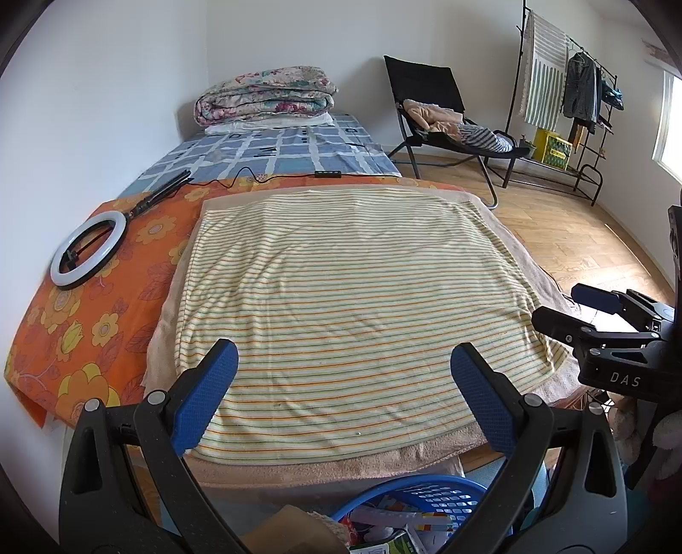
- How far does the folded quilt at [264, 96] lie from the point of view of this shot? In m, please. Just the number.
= 1.049
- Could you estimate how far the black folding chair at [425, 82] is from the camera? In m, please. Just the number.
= 1.332
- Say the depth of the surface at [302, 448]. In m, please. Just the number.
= 0.195
